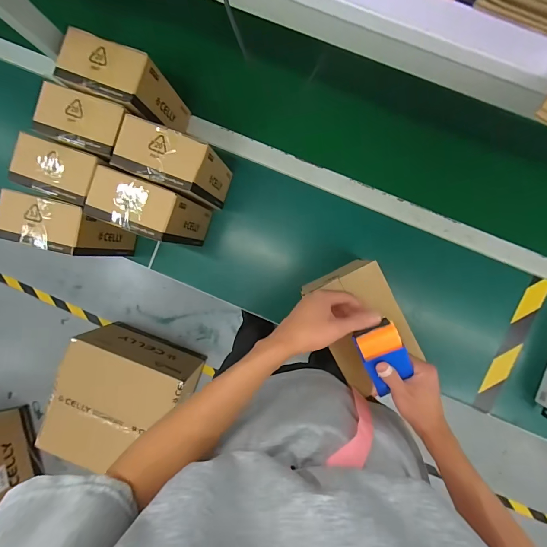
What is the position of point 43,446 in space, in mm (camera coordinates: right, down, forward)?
(-911, 686, 1337)

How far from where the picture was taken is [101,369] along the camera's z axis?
1297 millimetres

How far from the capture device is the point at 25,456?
5.333ft

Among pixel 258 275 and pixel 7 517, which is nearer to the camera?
pixel 7 517

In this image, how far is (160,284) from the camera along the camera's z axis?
1.552 m

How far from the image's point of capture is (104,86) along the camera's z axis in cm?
52.8

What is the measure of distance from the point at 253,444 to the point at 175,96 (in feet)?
2.035

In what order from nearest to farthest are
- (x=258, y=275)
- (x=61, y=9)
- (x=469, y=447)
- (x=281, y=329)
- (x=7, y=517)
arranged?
(x=7, y=517) < (x=281, y=329) < (x=61, y=9) < (x=258, y=275) < (x=469, y=447)

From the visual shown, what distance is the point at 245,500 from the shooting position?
0.294 meters

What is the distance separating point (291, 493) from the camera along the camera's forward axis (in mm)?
290

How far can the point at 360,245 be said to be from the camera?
38.15 inches

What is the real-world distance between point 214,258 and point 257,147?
306mm

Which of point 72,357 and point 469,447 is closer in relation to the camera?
point 72,357

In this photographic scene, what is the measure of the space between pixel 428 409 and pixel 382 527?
0.250 meters

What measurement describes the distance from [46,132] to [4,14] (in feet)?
0.506

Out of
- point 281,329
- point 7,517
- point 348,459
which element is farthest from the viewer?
point 281,329

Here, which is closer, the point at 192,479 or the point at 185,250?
the point at 192,479

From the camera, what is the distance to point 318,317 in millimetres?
445

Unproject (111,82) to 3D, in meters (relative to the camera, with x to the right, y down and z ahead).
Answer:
(-0.253, -0.298, 0.525)

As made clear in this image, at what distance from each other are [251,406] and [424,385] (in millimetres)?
243

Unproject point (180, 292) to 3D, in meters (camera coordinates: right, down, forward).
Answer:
(-0.422, 0.085, 1.529)

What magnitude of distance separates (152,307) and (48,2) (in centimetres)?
115.4

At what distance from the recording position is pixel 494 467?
1.431m
